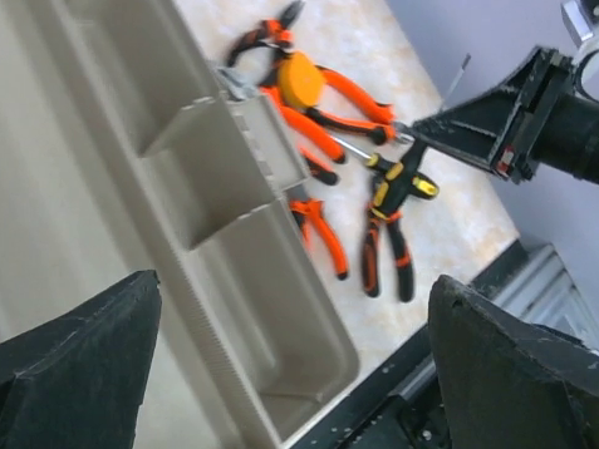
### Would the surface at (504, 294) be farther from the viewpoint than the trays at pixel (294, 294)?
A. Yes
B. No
A.

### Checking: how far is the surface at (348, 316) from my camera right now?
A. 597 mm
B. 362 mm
A.

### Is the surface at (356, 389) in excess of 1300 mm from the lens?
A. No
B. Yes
A.

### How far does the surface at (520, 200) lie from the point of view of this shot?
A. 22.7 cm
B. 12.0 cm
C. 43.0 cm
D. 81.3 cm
D.

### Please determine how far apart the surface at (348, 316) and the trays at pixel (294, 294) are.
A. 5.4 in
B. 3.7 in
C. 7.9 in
A.

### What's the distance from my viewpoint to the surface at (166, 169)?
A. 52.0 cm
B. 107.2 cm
A.

